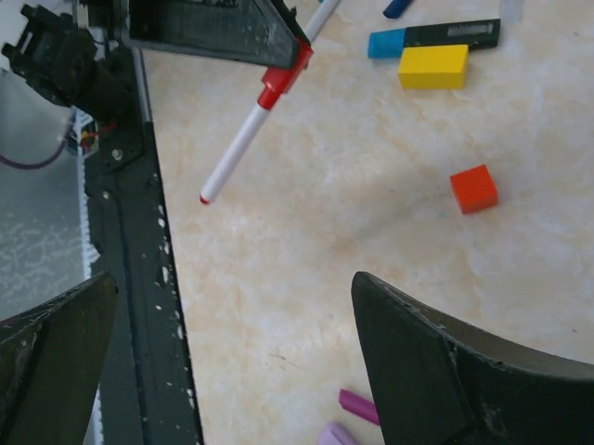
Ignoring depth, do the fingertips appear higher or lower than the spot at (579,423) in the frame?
higher
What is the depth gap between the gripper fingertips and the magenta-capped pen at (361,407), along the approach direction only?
8 millimeters
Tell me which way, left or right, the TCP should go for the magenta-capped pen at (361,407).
right
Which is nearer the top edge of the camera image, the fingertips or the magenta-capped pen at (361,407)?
the fingertips
